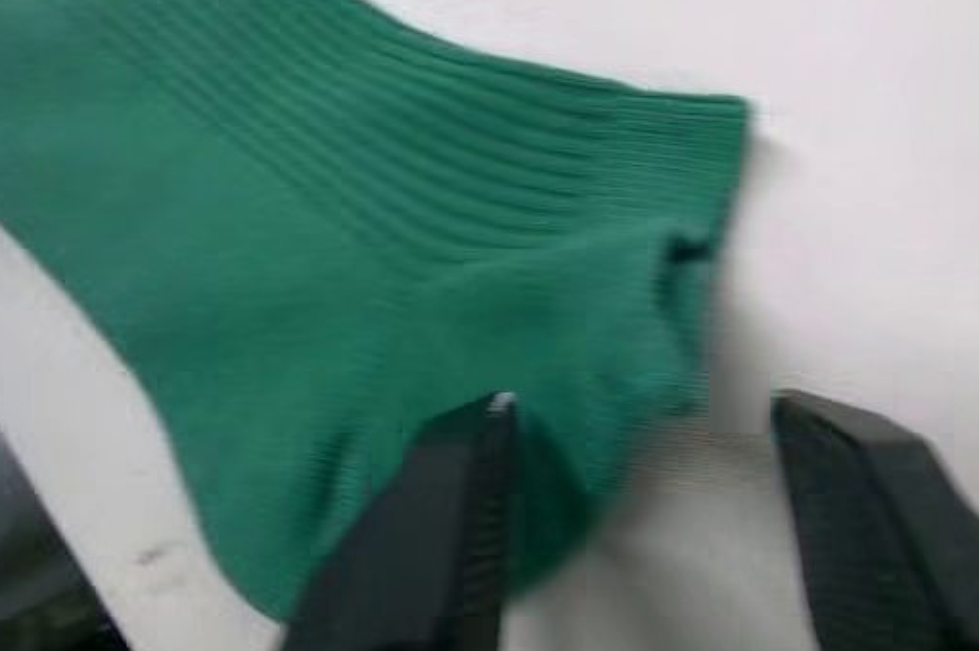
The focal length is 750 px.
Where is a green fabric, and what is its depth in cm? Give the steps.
Location: (338, 224)
Edges: (198, 512), (396, 20)
Size in pixels = sqrt((396 - 198)^2 + (512 - 20)^2) = 530 px
True size: about 9.3 cm
Distance = focal length * true size / size in pixels = 750 * 9.3 / 530 = 13.2 cm
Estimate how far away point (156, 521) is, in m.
0.112
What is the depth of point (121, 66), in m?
0.146
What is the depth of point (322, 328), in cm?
11.8
